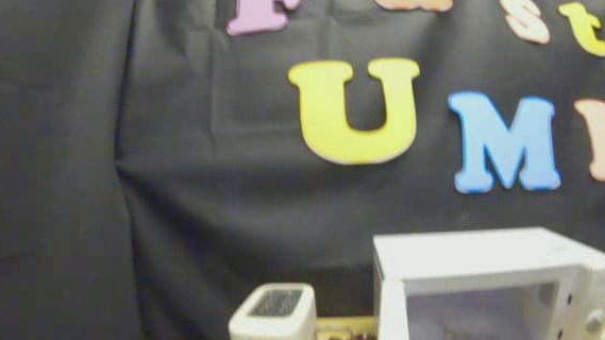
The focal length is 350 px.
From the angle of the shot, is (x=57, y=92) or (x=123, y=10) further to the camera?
(x=123, y=10)

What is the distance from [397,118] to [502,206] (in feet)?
1.394

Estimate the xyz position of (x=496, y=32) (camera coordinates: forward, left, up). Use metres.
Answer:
(0.924, -0.624, 0.564)

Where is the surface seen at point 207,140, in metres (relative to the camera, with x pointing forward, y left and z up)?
(0.924, 0.261, 0.099)

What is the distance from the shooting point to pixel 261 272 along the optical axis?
904mm

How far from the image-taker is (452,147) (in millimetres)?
906

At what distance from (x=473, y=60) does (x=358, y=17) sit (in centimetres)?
38.1

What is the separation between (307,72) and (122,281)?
0.852 metres

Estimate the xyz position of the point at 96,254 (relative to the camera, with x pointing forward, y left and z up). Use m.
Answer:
(0.748, 0.543, -0.222)

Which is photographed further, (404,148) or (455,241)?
(404,148)

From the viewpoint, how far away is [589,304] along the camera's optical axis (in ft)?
1.337

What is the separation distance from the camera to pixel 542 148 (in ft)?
2.875

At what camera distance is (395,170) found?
35.78 inches

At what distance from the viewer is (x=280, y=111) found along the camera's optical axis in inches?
36.90

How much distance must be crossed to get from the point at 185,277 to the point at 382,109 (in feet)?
2.616

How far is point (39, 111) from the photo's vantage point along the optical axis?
63.2 centimetres

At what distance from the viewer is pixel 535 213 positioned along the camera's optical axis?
861 millimetres

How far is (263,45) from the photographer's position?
0.983 metres

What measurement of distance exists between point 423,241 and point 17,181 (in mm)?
932

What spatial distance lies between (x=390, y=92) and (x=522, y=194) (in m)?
0.520
